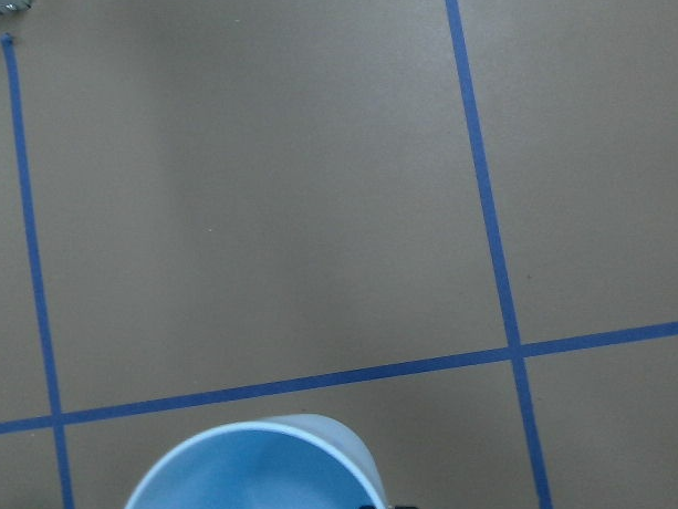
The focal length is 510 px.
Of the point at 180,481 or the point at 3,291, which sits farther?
the point at 3,291

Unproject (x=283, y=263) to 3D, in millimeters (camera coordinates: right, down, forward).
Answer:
(-47, 8, 431)

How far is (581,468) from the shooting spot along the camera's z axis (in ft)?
1.280

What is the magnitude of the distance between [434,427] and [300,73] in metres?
0.316

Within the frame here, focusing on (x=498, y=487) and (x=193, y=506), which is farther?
(x=498, y=487)

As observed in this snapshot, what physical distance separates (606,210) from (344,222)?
0.684 ft

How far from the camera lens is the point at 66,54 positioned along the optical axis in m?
0.468

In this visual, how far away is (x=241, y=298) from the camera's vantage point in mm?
433

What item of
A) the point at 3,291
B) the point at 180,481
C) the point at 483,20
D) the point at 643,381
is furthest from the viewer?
the point at 3,291

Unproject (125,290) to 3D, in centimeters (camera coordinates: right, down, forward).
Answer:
(-18.6, 3.1, 44.6)

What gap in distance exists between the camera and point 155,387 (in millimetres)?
438

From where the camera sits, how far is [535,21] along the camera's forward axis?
0.418 meters

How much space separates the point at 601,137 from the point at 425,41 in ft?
0.535

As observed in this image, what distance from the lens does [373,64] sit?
0.433 metres

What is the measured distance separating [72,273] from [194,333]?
124mm

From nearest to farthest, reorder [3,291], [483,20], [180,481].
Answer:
[180,481]
[483,20]
[3,291]

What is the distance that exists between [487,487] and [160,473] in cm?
29.5

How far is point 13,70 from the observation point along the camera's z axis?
18.66 inches

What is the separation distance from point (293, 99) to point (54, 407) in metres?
0.340

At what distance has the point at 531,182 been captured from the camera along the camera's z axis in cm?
41.0

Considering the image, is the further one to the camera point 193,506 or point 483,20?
point 483,20

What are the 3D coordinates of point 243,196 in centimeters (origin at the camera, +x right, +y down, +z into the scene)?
(-8.2, -5.0, 43.9)

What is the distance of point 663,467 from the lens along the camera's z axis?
383 millimetres
